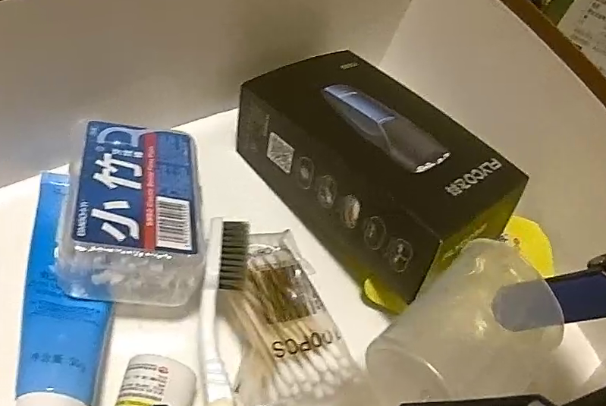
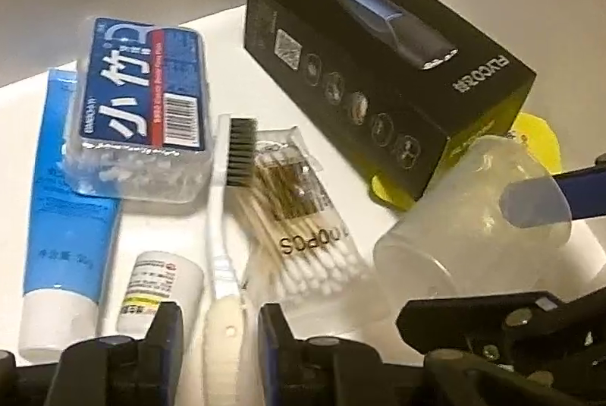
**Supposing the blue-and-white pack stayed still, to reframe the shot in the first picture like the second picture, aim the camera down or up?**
Down

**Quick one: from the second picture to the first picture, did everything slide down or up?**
Down

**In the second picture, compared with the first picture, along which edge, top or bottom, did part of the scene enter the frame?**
Bottom

